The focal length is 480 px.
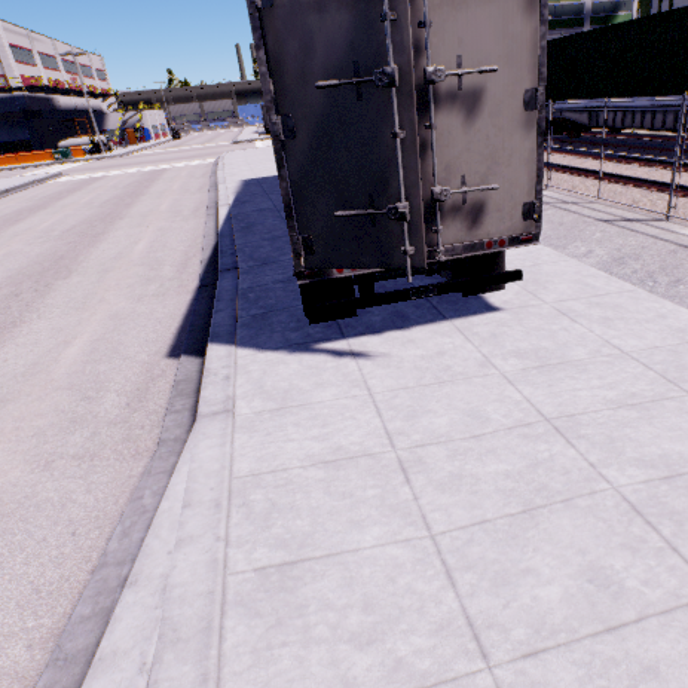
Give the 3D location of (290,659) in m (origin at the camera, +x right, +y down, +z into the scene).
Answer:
(-0.25, 1.53, 2.53)

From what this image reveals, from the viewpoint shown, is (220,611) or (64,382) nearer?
(220,611)

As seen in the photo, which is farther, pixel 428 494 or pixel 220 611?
pixel 428 494

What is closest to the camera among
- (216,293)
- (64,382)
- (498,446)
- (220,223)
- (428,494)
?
(428,494)

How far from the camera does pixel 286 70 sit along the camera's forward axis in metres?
3.96

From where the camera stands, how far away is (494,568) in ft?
9.00

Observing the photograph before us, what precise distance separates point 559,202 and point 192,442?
32.4 ft

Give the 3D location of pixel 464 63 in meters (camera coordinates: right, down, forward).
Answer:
(1.13, -2.64, 4.15)

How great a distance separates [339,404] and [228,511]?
52.6 inches

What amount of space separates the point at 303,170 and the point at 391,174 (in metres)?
0.85

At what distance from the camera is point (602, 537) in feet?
9.13

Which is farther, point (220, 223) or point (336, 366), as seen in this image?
point (220, 223)

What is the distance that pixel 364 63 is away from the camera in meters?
3.70

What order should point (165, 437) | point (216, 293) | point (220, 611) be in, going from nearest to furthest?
point (220, 611)
point (165, 437)
point (216, 293)

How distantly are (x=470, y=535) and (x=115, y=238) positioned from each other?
13232 mm

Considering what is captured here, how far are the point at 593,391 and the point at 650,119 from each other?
49.1 feet

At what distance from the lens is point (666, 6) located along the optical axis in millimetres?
30649

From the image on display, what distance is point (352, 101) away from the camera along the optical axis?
388 centimetres

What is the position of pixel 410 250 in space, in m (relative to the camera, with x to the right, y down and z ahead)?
(0.63, -0.87, 4.27)

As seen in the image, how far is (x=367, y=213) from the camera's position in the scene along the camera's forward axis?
13.9ft

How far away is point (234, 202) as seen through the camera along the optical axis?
48.8ft

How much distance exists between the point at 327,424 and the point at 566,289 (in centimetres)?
376

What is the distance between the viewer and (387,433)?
3.93 meters
